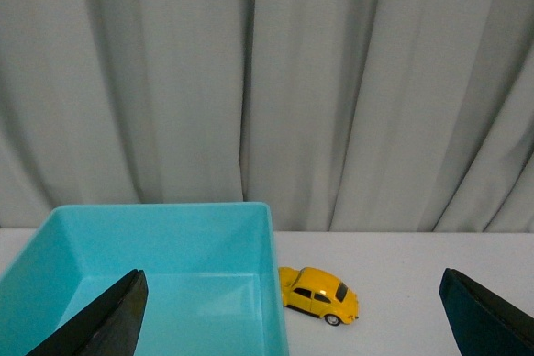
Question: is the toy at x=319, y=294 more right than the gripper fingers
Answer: yep

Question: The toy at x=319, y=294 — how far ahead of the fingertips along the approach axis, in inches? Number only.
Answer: 8.1

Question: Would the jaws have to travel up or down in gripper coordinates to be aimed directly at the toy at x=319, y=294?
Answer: down

